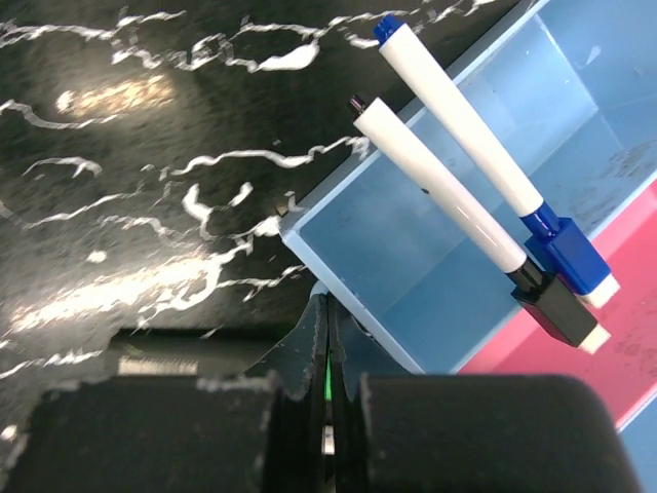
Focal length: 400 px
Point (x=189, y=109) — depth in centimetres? 17.2 centimeters or so.
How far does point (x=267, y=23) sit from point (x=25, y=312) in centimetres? Around 16.4 centimeters.
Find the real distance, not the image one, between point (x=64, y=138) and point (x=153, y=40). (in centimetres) Just about 5.5 centimeters.
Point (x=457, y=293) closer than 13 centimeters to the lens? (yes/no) no
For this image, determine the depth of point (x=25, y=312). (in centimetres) Looks like 17.3 centimeters.
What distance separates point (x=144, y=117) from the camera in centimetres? Roughly 16.9 centimeters from the viewpoint.
